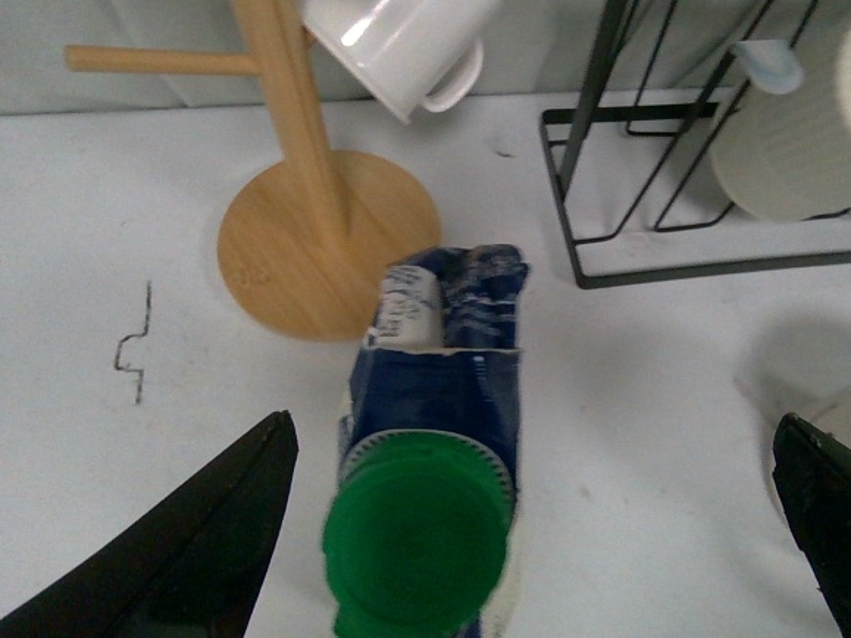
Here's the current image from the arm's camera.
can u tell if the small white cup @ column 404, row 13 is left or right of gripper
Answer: left
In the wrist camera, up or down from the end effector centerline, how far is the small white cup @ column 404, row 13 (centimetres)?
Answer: 5.1 up
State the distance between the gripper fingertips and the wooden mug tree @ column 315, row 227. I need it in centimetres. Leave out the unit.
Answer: 23.0
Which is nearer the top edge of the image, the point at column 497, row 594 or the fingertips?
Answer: the fingertips
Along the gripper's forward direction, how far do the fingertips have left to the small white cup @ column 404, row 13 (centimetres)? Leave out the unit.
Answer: 16.3
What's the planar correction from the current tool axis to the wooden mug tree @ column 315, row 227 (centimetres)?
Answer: 8.9 left, 5.3 down
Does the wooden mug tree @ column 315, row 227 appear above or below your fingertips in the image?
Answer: above
